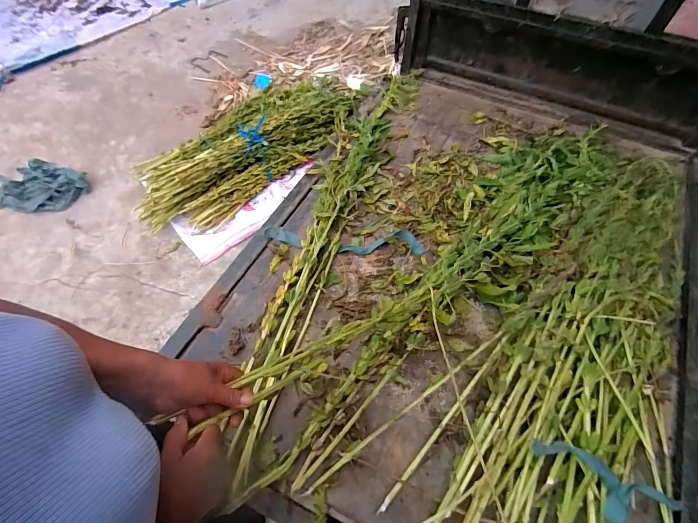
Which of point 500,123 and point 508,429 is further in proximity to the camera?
point 500,123

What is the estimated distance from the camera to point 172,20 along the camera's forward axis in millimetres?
2311

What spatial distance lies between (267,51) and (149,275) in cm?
153.0

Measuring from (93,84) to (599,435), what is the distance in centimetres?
269.1

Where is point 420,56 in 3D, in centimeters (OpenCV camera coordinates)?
(24.1, -69.3, 124.2)

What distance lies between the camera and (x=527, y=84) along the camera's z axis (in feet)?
3.88

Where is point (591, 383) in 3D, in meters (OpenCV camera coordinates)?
(0.441, 0.222, 0.682)

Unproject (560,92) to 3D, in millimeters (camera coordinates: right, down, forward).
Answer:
(665, -532, 1168)

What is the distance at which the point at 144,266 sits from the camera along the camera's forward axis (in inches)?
59.03

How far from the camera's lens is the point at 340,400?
703 mm

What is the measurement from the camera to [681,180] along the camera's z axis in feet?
3.48

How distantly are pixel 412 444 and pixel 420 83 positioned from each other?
112.0 cm

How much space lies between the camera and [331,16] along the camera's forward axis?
2.34m

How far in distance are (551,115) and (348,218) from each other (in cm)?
77.7

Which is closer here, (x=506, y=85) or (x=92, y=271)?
(x=506, y=85)

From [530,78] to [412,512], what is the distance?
4.044 feet

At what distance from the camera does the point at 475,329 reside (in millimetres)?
816

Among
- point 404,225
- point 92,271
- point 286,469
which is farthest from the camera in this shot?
point 92,271

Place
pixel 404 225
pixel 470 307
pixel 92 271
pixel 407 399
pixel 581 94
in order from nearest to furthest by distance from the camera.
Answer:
pixel 407 399, pixel 470 307, pixel 404 225, pixel 581 94, pixel 92 271

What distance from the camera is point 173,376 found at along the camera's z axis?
1.380ft

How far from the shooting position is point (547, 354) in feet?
2.24

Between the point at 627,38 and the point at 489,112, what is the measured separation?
37.1cm

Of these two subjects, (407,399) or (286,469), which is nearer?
(286,469)
